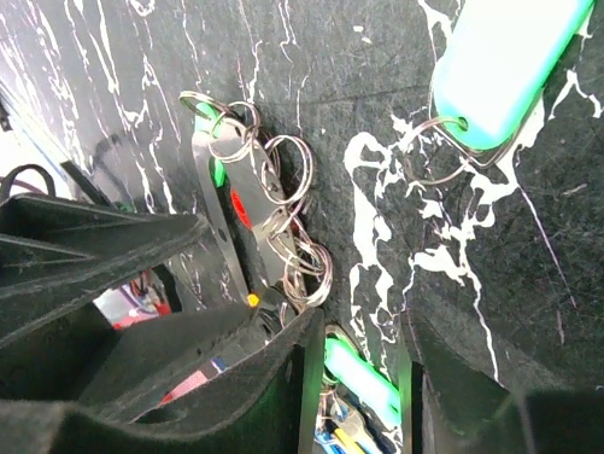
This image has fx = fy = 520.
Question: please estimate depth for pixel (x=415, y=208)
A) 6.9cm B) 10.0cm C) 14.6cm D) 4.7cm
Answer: C

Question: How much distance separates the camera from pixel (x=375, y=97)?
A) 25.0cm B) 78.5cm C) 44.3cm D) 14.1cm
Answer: D

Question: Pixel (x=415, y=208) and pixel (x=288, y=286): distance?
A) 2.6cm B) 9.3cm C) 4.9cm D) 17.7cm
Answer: B

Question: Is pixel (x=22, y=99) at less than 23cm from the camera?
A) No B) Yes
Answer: A

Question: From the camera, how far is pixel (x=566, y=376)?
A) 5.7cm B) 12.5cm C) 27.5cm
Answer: B

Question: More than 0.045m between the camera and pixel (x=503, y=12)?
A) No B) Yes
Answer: B

